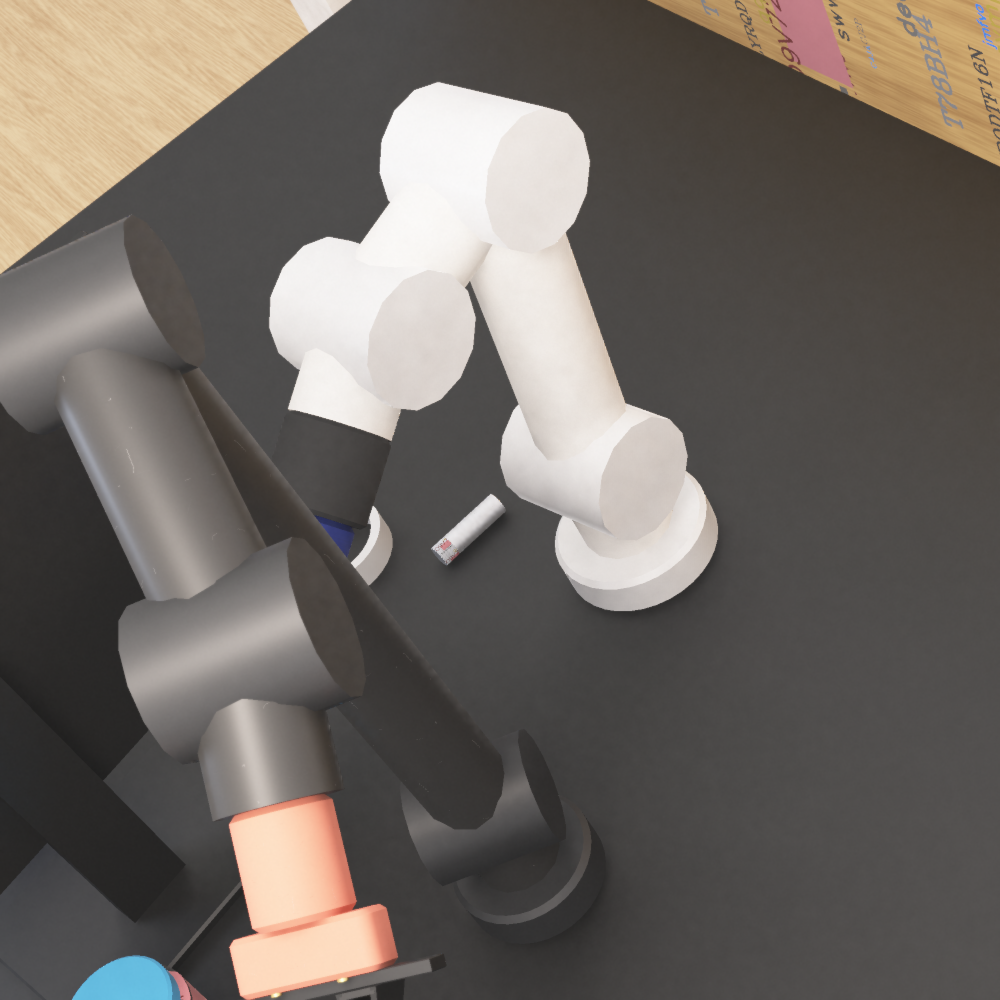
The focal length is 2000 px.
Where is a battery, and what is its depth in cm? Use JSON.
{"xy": [468, 529], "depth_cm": 157.6}
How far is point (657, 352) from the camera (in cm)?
164.4
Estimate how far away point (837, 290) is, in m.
1.607
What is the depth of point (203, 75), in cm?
351.2
